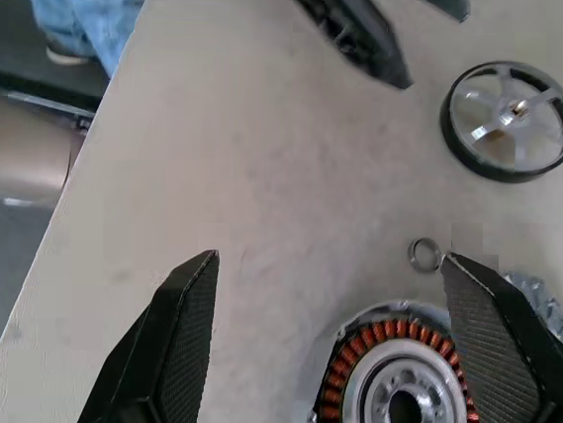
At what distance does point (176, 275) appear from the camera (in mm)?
89

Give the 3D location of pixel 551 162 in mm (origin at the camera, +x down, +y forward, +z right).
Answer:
(-28, 223, 157)

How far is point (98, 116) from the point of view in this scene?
20.7cm

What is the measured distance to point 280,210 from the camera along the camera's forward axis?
20.4cm

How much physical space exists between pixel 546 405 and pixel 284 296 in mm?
133

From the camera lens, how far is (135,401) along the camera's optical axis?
61mm

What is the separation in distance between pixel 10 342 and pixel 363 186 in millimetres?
184

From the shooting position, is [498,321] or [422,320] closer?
[498,321]

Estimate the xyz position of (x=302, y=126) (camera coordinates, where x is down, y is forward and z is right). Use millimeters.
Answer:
(-49, 225, 12)

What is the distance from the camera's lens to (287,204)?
0.206 metres

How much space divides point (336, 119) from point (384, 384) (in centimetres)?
14.5

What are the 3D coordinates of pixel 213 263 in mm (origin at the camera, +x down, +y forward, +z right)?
(13, 101, -18)

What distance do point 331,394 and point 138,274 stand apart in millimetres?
103

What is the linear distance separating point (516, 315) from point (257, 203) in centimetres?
14.3

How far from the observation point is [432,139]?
24.4 cm

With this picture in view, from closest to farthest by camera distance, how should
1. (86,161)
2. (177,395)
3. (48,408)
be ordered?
(177,395) → (48,408) → (86,161)

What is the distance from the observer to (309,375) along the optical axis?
0.569 ft

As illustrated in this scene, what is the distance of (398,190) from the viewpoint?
226 mm

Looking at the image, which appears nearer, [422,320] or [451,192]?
[422,320]

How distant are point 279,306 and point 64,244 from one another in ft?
0.343

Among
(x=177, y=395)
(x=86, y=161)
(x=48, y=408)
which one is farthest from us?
(x=86, y=161)

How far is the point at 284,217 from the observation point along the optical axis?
7.97 inches

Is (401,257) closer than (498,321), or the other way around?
(498,321)
